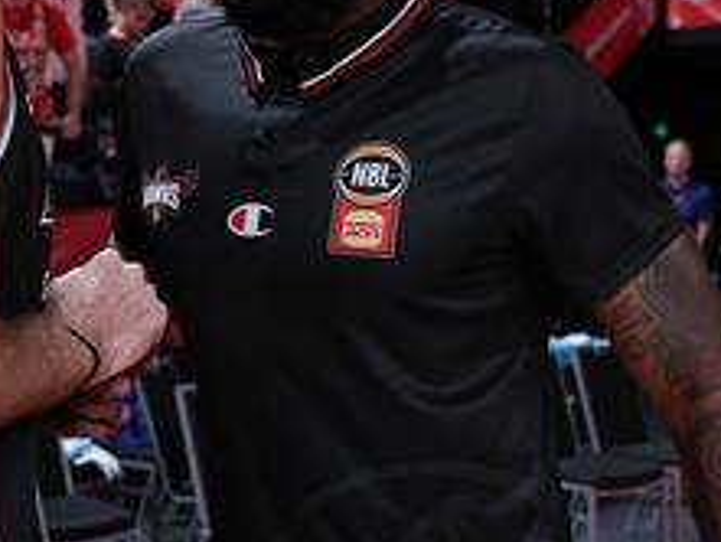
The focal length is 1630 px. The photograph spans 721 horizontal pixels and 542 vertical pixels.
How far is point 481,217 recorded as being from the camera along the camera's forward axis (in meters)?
1.83

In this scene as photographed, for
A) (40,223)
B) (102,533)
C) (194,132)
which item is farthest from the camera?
(102,533)

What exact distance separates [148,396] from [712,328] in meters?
5.53

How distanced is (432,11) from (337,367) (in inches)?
18.2

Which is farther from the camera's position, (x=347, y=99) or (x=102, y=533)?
(x=102, y=533)

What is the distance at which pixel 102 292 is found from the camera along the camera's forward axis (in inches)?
65.8

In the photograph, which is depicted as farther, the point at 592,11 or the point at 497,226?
the point at 592,11

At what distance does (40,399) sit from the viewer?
5.12 feet

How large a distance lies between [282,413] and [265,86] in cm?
40

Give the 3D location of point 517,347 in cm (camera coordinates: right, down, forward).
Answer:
(18, 9, 188)

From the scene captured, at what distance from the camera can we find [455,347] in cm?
184

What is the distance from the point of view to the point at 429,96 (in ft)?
6.21

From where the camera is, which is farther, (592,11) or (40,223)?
(592,11)

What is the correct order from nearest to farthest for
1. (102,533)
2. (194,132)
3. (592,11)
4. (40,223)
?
(40,223)
(194,132)
(102,533)
(592,11)

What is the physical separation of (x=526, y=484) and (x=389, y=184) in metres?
0.37

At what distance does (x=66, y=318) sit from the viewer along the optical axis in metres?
1.62

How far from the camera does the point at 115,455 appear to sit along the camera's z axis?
24.3ft

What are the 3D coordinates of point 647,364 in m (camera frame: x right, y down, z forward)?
(0.32, 0.10, 1.86)

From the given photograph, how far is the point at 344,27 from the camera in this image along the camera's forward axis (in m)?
1.94

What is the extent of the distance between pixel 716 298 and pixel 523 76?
1.10 feet

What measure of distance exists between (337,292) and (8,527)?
1.44 ft

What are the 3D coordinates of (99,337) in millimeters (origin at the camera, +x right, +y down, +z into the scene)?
(-263, 67, 1639)

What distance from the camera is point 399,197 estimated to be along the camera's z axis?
183cm
